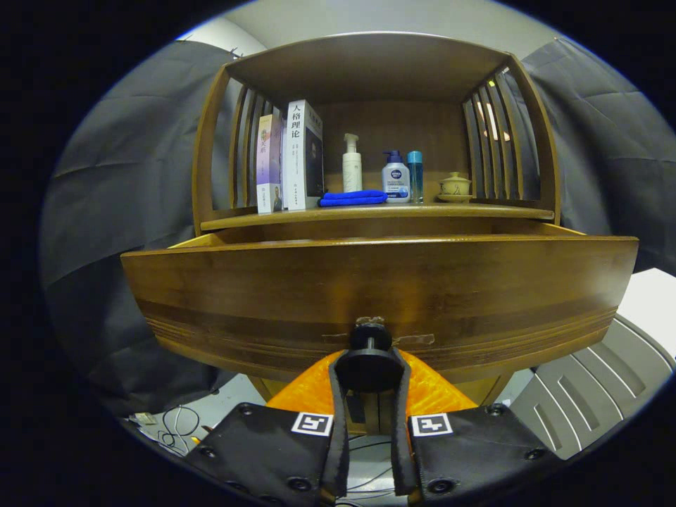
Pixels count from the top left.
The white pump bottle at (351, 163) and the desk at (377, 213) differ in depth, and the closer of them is the desk.
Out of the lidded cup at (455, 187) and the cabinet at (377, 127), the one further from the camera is the cabinet.
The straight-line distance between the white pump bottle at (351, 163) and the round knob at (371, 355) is 492 mm.
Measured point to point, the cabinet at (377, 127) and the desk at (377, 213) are 424 mm apart.
